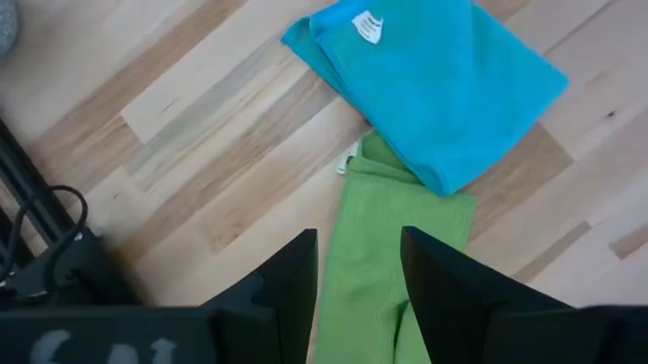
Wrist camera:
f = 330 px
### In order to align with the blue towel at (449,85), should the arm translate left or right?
Looks like right.

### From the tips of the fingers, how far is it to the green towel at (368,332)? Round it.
The gap is 0.18 meters.

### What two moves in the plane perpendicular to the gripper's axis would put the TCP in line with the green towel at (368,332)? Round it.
It's 0.02 meters right and 0.15 meters down in the gripper's frame.

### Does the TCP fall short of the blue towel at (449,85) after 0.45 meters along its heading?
no

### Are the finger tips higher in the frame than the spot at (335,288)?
Yes.

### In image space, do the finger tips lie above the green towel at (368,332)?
Yes.

